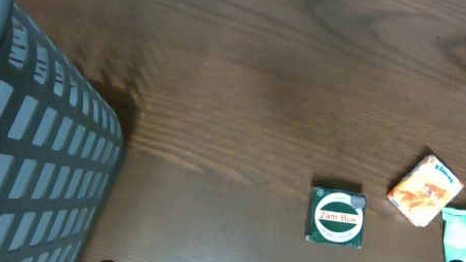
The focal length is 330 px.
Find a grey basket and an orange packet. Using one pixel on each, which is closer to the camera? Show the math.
Grey basket: at (35, 137), depth ≈ 21.2 cm
Orange packet: at (429, 187), depth ≈ 38.9 cm
Depths: 21.2 < 38.9
Answer: grey basket
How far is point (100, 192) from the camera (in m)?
0.366
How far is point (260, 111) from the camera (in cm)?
42.2
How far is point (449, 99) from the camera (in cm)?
43.9
